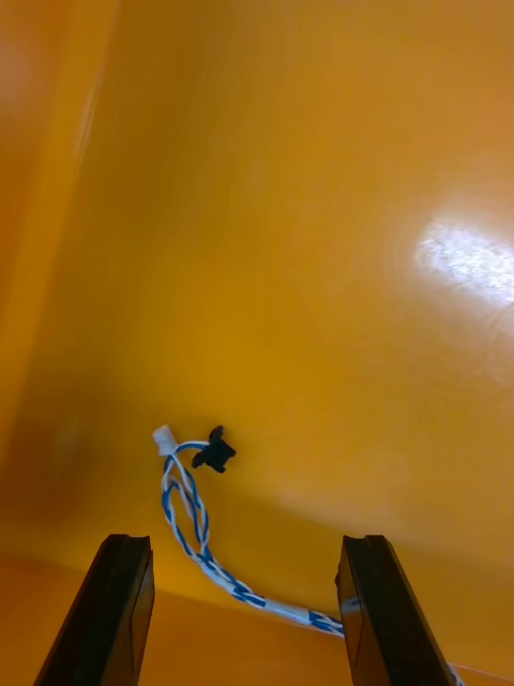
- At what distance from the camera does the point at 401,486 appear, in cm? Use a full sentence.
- The depth of the point at 401,486 is 15.0 centimetres.
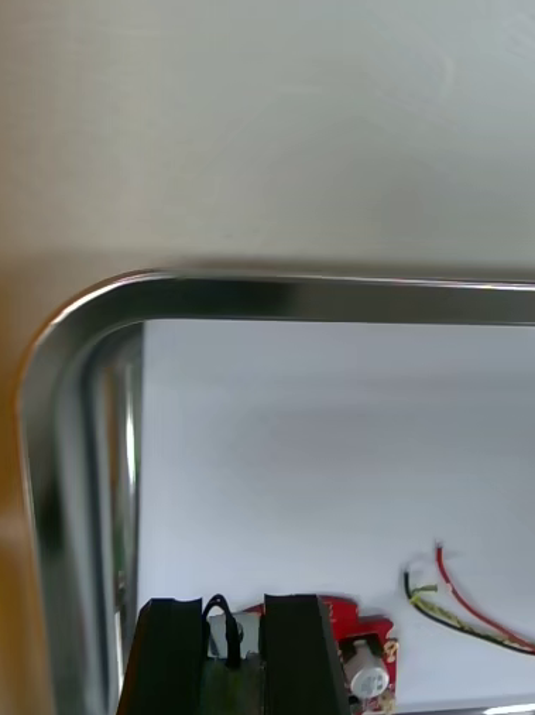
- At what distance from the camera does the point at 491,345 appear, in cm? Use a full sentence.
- The depth of the point at 491,345 is 18.8 centimetres.
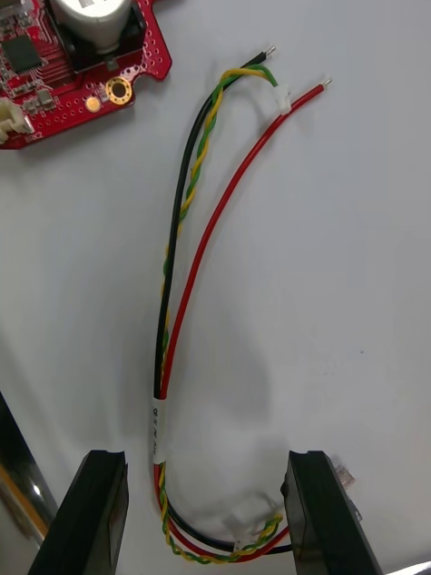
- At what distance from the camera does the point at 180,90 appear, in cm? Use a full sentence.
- The depth of the point at 180,90 is 9.2 centimetres.
